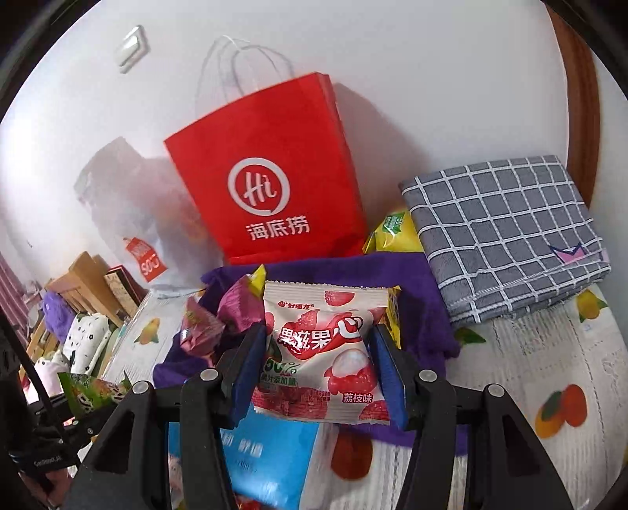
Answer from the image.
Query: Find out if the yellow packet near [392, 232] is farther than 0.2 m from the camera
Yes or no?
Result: yes
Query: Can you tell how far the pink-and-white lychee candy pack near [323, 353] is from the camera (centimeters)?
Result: 10.3 cm
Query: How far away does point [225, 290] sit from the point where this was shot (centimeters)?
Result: 38.0 cm
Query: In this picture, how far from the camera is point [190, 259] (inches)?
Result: 14.9 in
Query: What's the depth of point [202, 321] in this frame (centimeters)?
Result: 25.9 cm
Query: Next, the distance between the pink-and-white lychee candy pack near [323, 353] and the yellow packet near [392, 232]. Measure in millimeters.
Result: 256 mm
